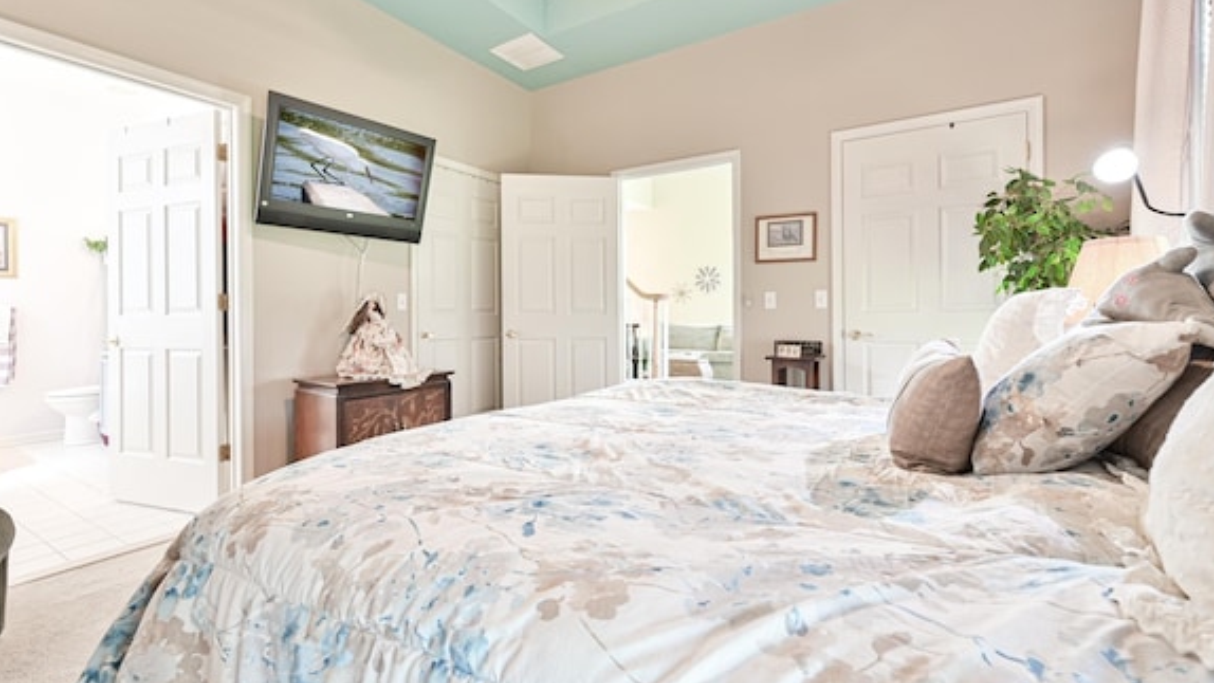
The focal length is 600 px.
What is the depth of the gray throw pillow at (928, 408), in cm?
115.0
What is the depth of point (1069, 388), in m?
1.046
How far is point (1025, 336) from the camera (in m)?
1.564
